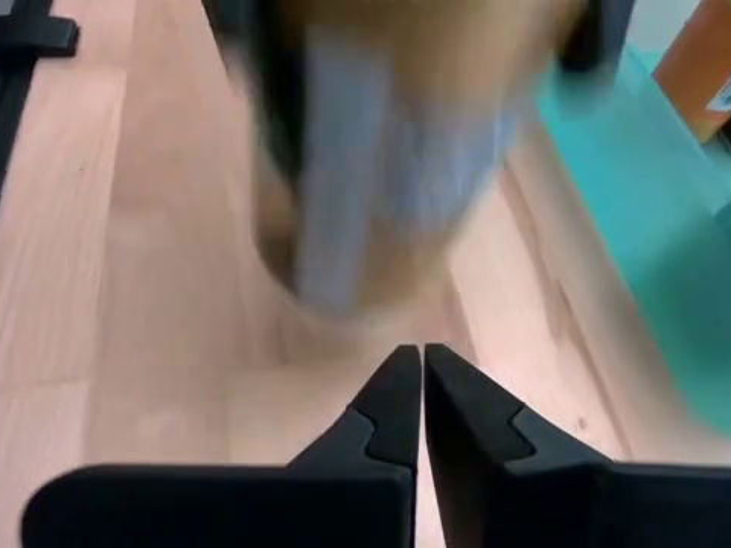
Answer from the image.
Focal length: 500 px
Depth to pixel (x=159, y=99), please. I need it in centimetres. 25.0 cm
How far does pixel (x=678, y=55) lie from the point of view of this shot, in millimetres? 239 mm
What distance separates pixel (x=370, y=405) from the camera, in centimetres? 7.4 cm
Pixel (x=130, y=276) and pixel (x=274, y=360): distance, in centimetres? 6.8 cm
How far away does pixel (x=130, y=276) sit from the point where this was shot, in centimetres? 19.5 cm
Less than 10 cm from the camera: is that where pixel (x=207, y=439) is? No
